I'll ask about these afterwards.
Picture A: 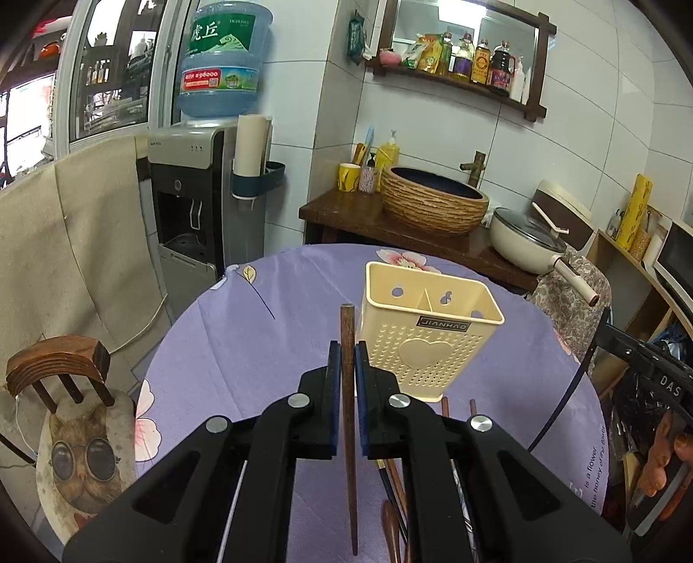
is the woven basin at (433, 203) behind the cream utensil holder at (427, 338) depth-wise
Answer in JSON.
{"estimate": true}
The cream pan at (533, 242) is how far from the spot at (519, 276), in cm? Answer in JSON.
{"estimate_cm": 11.7}
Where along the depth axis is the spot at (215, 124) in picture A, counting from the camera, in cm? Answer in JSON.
{"estimate_cm": 59.0}
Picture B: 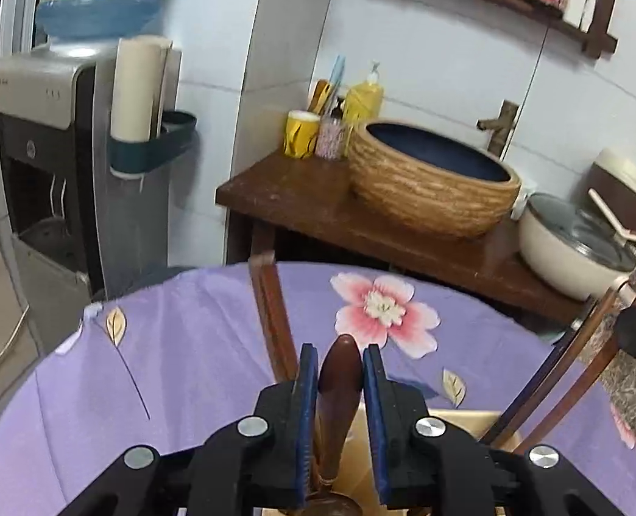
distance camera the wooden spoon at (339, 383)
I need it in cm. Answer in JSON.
{"estimate_cm": 12.0}
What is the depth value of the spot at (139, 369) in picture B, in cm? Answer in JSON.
{"estimate_cm": 34.1}
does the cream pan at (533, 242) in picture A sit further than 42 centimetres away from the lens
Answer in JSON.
{"estimate": true}
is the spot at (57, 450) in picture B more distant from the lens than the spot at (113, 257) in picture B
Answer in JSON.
{"estimate": false}
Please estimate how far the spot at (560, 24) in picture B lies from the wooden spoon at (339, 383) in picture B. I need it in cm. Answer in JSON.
{"estimate_cm": 100.7}
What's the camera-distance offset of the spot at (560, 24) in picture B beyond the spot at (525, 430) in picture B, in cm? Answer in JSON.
{"estimate_cm": 29.2}
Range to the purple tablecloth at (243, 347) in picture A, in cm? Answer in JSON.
{"estimate_cm": 34.2}
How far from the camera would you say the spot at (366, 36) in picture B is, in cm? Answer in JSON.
{"estimate_cm": 89.8}
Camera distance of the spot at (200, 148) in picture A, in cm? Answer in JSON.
{"estimate_cm": 55.2}
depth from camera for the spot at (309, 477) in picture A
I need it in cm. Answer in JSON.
{"estimate_cm": 21.7}
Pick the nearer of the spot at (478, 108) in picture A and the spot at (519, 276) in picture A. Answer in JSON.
{"estimate": "spot at (519, 276) in picture A"}
